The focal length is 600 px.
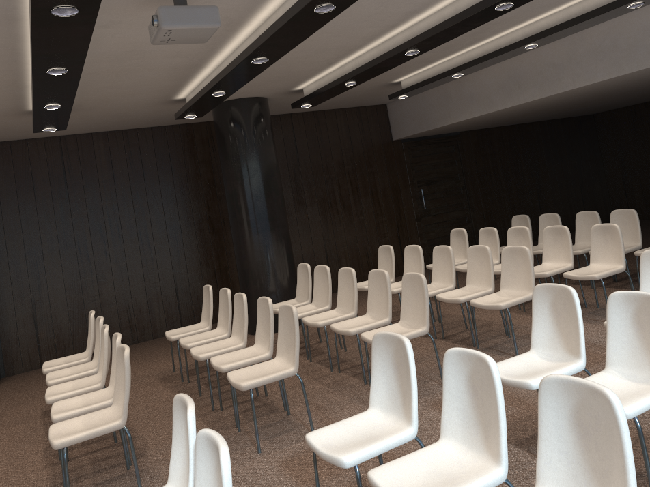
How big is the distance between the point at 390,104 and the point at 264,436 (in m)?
7.46

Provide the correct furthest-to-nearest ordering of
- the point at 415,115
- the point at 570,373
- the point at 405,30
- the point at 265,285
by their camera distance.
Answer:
the point at 415,115 > the point at 265,285 > the point at 405,30 > the point at 570,373

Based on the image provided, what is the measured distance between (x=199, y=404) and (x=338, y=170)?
222 inches

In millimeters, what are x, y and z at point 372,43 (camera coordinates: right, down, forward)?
(493, -2064, 5994)

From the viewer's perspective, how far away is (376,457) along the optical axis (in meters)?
4.02

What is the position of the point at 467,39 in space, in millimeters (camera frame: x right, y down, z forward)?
(1610, -2295, 6490)

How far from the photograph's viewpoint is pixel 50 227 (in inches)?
335

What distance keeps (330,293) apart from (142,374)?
7.91 ft

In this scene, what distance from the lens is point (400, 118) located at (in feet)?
34.7

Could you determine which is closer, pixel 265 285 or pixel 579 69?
pixel 579 69

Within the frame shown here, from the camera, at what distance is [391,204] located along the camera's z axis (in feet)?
35.8

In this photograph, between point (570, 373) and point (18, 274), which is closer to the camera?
point (570, 373)

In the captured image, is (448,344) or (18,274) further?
(18,274)

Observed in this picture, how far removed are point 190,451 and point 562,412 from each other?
150 cm

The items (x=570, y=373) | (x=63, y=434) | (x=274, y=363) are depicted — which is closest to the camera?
(x=570, y=373)

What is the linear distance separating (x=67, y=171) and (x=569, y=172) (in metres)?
10.0

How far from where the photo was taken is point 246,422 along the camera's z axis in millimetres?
5053

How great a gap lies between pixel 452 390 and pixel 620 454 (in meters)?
0.92

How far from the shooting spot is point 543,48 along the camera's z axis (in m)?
7.40

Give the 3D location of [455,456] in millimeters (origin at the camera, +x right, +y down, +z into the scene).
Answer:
(581, 934, 2808)

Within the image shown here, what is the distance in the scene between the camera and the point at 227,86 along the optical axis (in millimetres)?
5840

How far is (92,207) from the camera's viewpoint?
28.7 feet

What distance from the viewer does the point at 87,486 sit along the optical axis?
4.39 metres
